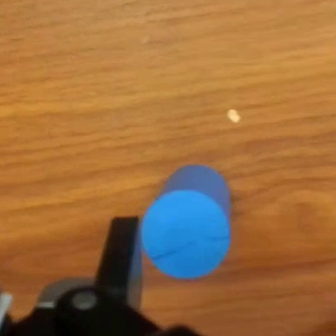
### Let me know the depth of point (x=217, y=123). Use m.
0.253m

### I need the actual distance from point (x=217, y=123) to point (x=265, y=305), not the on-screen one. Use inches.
3.3in

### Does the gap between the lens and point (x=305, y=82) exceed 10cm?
yes

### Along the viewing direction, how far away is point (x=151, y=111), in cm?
25.5cm

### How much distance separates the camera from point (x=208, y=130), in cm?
25.4cm

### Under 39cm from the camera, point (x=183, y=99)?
yes

